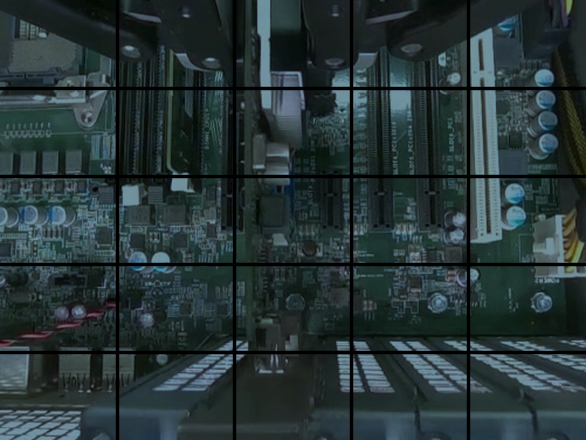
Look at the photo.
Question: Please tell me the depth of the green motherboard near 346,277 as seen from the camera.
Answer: 19.1 centimeters

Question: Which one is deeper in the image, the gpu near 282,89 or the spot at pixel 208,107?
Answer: the spot at pixel 208,107

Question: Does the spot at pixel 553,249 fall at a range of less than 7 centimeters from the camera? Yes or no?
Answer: no

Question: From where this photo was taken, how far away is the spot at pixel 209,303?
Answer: 19.3 centimeters

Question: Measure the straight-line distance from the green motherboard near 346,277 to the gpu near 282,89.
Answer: 9.2 centimeters

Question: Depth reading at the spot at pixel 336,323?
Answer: 18.9 centimeters

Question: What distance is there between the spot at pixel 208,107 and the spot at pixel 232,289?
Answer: 8.0 centimeters

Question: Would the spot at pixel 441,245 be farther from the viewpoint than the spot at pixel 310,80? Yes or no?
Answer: yes

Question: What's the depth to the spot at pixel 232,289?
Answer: 19.3 centimeters

